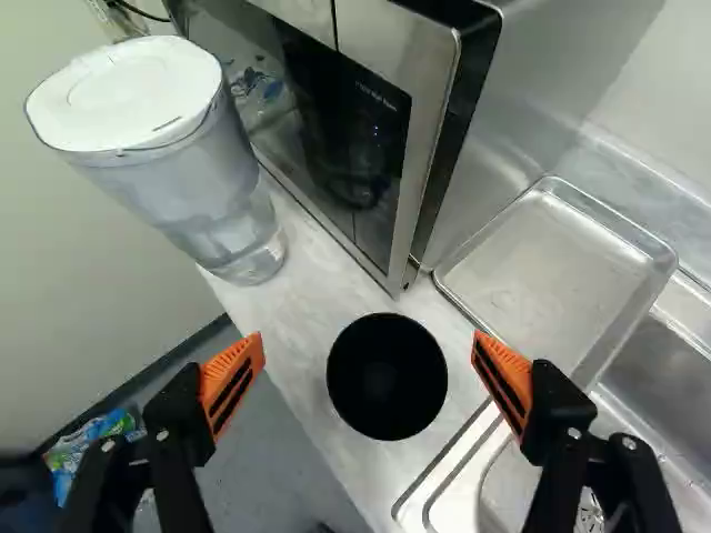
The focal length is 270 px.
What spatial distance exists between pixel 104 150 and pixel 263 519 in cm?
114.8

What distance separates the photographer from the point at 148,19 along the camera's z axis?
416mm

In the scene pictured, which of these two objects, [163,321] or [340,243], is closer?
[340,243]

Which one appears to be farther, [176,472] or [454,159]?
[454,159]

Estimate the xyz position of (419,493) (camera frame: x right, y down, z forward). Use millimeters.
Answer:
(60, 241, 291)

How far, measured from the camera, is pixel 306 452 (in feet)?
3.116

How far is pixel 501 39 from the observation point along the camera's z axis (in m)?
0.121

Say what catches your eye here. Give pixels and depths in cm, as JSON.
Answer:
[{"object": "metal tray", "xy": [556, 278], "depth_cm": 40.4}, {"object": "counter", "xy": [294, 333], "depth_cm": 37.0}, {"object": "black cup", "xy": [387, 378], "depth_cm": 34.1}]

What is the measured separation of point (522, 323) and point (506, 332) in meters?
0.029

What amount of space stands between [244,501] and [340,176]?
3.730 feet

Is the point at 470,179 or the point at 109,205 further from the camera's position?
the point at 109,205

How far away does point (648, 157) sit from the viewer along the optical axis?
1.268ft

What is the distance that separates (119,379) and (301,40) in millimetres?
1374

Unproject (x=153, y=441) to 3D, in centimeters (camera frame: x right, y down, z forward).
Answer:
(-8.1, 6.3, 9.9)

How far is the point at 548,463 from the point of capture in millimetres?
92

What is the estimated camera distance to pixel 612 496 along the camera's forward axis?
95 millimetres

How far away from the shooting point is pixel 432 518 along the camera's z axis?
28.2 cm

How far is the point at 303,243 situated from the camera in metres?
0.438
